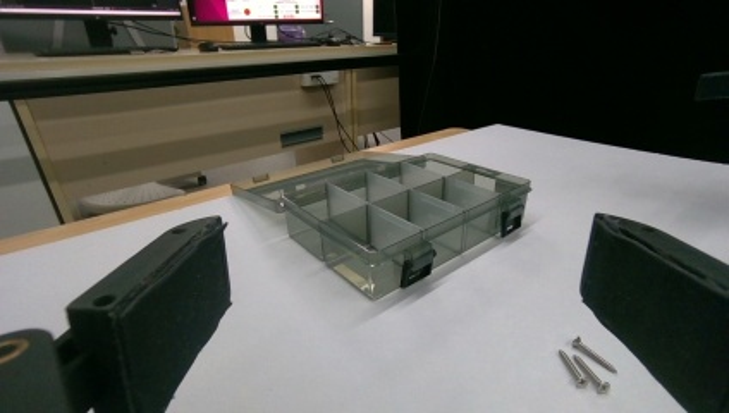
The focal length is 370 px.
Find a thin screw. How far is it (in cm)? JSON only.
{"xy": [604, 386], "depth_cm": 19.0}
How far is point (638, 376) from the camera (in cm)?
19.8
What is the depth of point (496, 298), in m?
0.26
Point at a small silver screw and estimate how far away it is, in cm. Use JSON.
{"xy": [580, 382], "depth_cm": 19.4}
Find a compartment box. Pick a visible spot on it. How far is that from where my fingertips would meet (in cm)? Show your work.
Where the fingertips would meet: pixel (396, 231), depth ≈ 11.4 cm
Compartment box: pixel (413, 193), depth ≈ 33.2 cm
Forward = object depth - fingertip depth = 33.2 - 11.4 = 21.8 cm
Right of the fingertips ≈ 3.4 cm
Down from the fingertips ≈ -1.9 cm
Total distance = √(forward² + right² + down²) = √(21.8² + 3.4² + (-1.9)²) = 22.1 cm
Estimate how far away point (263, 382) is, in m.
0.20
